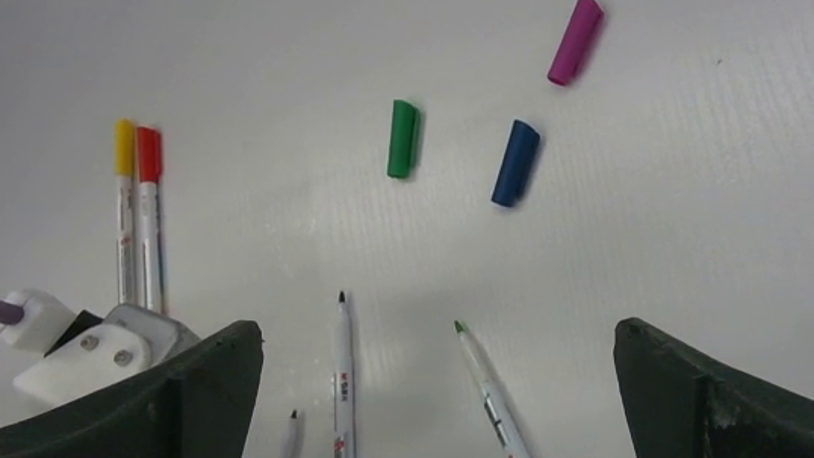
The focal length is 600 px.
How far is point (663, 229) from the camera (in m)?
0.263
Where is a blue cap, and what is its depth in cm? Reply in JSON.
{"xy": [524, 139], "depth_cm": 28.8}
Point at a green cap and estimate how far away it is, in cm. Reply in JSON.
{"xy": [403, 154], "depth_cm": 31.8}
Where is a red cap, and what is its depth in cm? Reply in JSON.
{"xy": [150, 139], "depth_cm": 41.5}
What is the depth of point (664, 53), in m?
0.271
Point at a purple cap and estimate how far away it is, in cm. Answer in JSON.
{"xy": [587, 15], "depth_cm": 28.0}
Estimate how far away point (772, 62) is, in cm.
25.1
